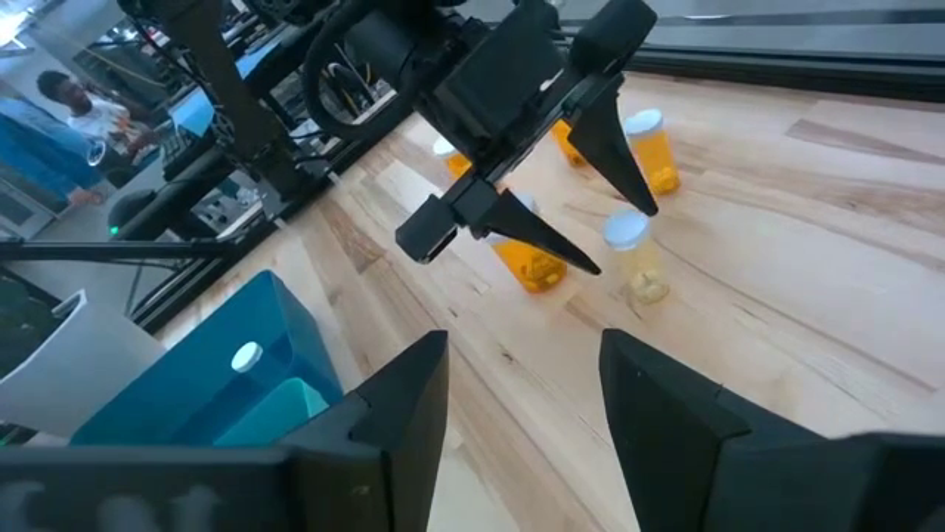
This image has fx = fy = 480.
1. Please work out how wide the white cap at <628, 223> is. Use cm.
About 2.4 centimetres, judging by the image.
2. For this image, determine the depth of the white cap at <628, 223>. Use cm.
The white cap at <628, 223> sits about 27.9 centimetres away.
